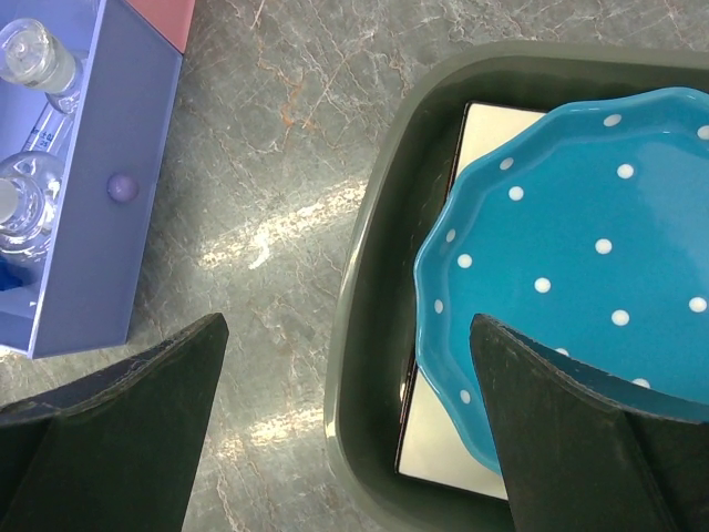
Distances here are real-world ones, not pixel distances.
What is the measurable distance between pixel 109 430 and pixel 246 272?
231mm

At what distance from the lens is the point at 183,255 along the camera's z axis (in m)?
0.316

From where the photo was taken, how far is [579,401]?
0.079 m

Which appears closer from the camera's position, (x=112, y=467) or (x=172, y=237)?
(x=112, y=467)

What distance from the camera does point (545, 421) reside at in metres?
0.093

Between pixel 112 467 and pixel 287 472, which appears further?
pixel 287 472

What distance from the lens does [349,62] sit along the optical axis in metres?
0.299

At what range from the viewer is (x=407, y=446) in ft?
0.771

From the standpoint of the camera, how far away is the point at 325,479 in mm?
283

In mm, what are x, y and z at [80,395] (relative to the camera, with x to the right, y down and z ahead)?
(-51, 24, 81)

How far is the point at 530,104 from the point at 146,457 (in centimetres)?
24.5

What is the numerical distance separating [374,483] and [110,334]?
21.2cm

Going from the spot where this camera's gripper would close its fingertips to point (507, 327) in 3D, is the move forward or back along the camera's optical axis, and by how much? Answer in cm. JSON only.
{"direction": "back", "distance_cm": 2.3}

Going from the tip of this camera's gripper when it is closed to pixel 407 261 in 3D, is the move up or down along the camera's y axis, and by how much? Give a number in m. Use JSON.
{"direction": "up", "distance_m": 0.024}

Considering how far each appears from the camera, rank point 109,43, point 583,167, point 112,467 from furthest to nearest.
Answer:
point 109,43, point 583,167, point 112,467

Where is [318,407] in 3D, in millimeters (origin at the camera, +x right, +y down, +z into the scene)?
(-23, 93, 287)

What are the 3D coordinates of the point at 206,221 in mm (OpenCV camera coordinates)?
(-106, -33, 314)

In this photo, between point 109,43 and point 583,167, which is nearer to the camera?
point 583,167

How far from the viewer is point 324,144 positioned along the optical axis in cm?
29.9

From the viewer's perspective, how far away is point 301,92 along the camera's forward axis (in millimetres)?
305

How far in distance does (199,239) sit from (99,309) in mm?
81

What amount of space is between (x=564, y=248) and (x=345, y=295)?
11.2 centimetres

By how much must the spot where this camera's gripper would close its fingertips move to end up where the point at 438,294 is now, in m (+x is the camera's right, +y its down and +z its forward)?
(0.046, -0.007, 0.076)

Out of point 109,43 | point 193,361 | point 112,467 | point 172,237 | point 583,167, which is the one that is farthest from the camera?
point 172,237

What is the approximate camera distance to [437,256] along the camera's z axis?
0.730 ft

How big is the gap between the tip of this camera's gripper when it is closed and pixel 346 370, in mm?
83

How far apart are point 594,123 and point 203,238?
25.3cm
